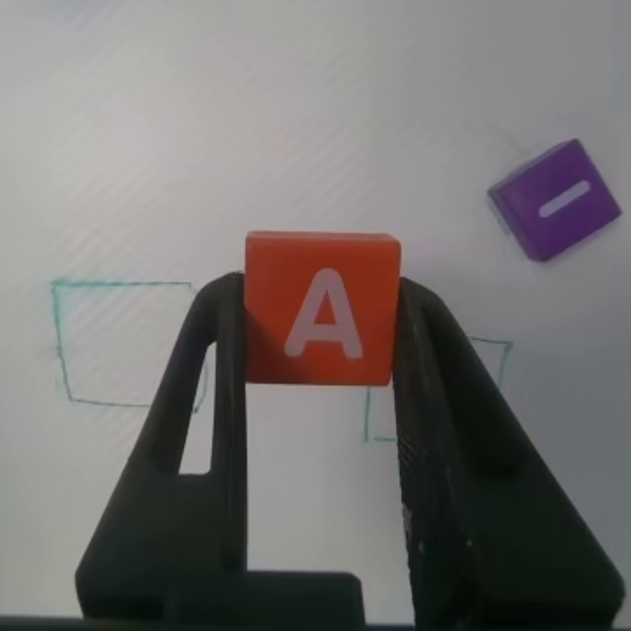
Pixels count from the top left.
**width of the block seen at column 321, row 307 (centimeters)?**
3.0 centimeters.

